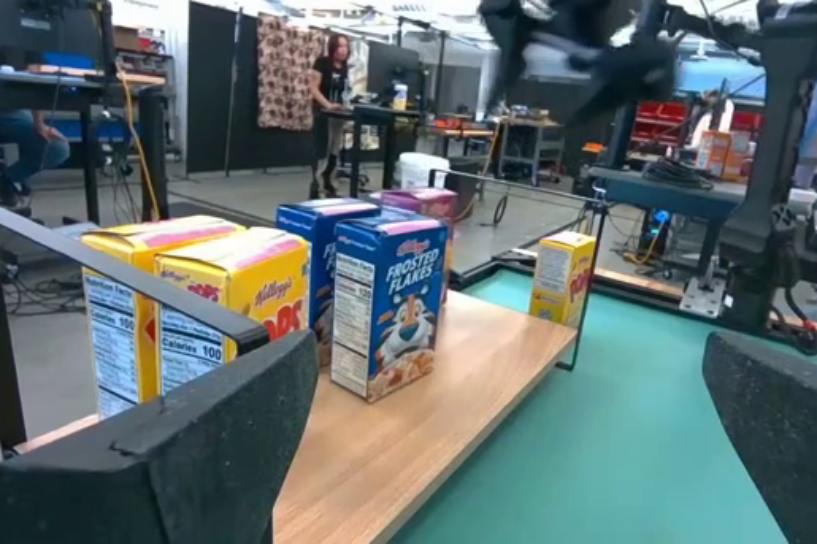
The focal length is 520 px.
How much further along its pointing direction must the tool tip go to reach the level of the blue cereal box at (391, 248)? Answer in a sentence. Counting only the direction the gripper points, the blue cereal box at (391, 248) is ahead of the jaw tips by 0.220 m.
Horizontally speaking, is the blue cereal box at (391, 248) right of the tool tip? No
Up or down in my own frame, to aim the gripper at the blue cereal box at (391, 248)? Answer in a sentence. For pointing at the blue cereal box at (391, 248), the required vertical shift in gripper coordinates is down.
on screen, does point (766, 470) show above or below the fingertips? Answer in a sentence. Point (766, 470) appears below the fingertips in the photo.
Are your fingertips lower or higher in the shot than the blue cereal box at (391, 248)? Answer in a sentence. The fingertips are lower in the shot.
